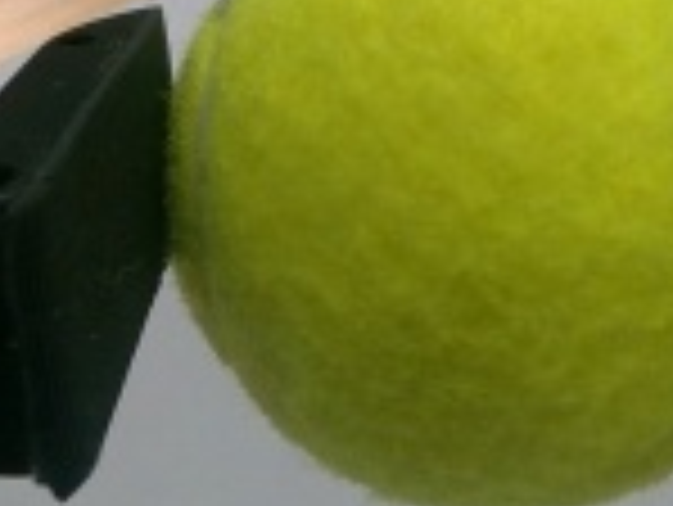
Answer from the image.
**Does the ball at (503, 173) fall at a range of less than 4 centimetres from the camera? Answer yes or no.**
No

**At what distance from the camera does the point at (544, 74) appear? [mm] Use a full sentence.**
The camera is separated from the point at (544, 74) by 64 millimetres.

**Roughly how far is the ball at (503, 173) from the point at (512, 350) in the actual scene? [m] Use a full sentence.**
The actual distance between the ball at (503, 173) and the point at (512, 350) is close to 0.013 metres.

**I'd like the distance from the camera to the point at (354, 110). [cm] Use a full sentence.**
From where the picture was taken, the point at (354, 110) is about 6.8 centimetres away.

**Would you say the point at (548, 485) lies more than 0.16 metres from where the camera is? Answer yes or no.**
No

